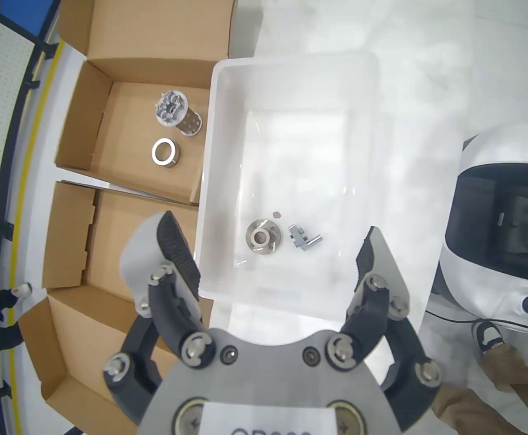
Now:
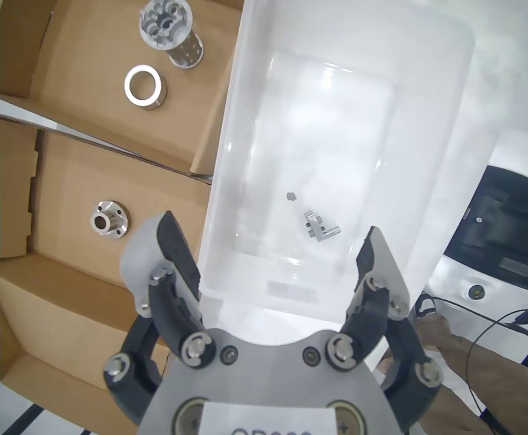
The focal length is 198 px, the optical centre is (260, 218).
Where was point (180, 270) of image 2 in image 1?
on the gripper
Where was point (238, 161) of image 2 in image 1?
[230, 193]
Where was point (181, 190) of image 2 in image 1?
[191, 220]
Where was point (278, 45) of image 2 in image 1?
[251, 107]
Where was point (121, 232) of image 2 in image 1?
hidden
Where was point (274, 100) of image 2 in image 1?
[254, 144]
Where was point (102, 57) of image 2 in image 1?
[137, 137]
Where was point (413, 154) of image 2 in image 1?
[379, 162]
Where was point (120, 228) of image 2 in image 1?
hidden
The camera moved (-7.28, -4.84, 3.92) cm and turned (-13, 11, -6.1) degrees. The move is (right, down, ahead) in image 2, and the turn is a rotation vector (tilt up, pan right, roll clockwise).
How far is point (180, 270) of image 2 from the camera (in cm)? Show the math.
Same point in image 1: it moves with the camera, so can't triangulate
Depth ≈ 9.1 cm
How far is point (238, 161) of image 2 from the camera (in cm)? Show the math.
Same point in image 1: (230, 193)
Lens distortion: small
Without the rotation = (230, 193) rotated by (13, -11, 6.1) degrees = (192, 137)
Shift in x = 192 - 238 = -46 px
Pixels from centre = 192 - 260 = -68 px
Depth = (focal length · move right - pixels from centre · move ahead) / shift = (198 · (-7.28) - (-68) · 3.92) / (-46) = (-1441.44 - (-266.56)) / (-46) = -1174.88 / (-46) = 25.5 cm
